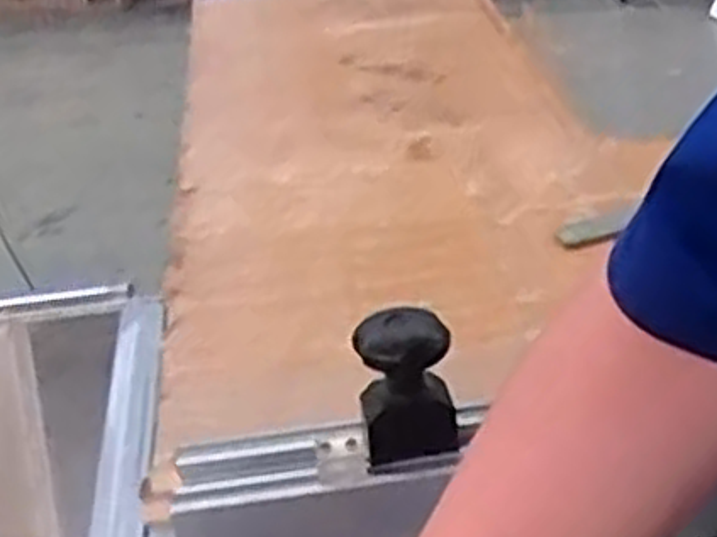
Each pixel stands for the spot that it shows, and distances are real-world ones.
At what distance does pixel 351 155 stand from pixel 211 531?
0.581 meters

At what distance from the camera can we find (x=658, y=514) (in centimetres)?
38.5

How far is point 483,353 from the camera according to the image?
0.799 m

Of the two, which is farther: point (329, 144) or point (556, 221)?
point (329, 144)

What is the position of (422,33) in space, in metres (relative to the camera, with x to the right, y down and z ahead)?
(0.078, -0.279, 1.379)

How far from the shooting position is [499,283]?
0.864 meters

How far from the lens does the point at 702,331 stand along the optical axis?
371mm

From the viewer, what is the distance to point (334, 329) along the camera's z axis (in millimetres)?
813

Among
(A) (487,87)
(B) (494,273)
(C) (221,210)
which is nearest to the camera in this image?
(B) (494,273)

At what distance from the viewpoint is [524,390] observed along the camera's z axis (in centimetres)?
40.6

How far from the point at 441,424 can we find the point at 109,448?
25.1cm

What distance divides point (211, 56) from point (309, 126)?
0.233 metres

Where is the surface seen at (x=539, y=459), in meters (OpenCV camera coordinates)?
(0.064, 0.067, 0.391)

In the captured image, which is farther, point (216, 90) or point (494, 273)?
point (216, 90)

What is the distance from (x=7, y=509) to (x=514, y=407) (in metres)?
0.183

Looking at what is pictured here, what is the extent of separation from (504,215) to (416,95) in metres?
0.306

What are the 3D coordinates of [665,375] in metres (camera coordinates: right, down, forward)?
(0.105, 0.036, 0.381)

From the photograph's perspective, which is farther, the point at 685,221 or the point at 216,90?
the point at 216,90

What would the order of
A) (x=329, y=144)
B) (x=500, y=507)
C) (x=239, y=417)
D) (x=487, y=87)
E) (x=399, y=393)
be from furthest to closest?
(x=487, y=87) > (x=329, y=144) > (x=239, y=417) > (x=399, y=393) > (x=500, y=507)

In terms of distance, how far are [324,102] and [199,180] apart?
7.90 inches

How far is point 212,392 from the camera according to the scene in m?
0.759

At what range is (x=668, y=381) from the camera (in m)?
0.380

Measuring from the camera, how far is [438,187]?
1011mm
